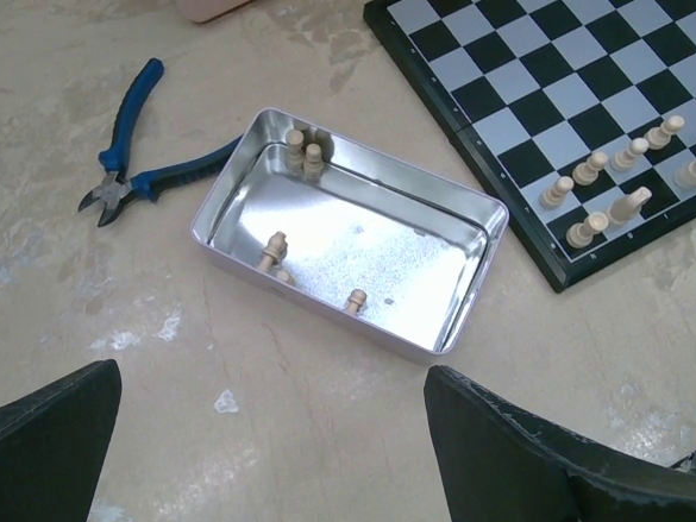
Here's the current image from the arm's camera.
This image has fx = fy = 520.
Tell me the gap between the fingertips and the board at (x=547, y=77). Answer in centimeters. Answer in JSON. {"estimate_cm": 37.9}
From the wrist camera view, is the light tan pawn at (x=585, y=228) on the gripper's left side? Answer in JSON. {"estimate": false}
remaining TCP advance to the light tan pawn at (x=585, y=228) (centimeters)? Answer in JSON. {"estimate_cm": 17.8}
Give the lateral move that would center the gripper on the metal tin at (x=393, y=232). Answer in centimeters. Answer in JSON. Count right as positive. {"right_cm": 8.0}
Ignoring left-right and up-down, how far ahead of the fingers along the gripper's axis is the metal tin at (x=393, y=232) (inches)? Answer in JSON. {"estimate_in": 8.3}
